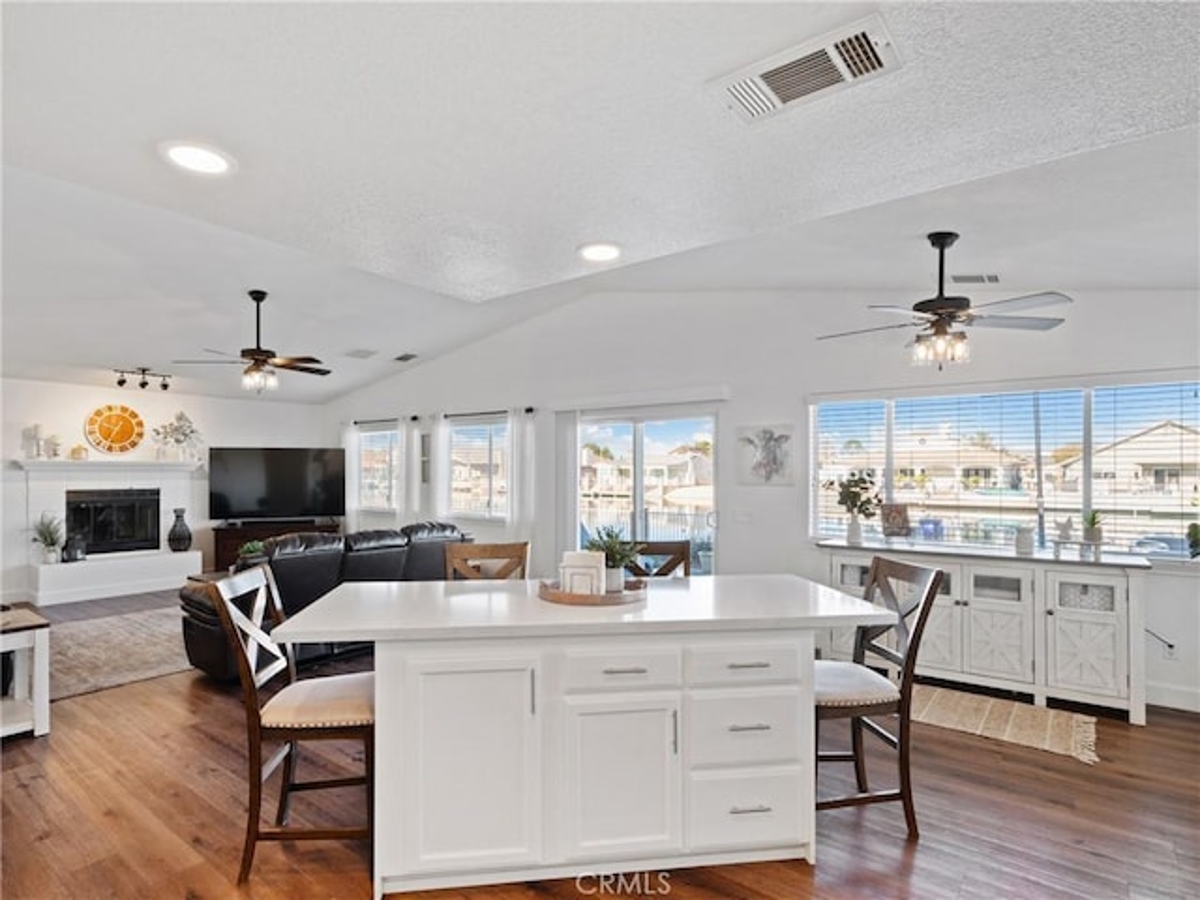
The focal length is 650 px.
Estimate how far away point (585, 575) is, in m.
2.482
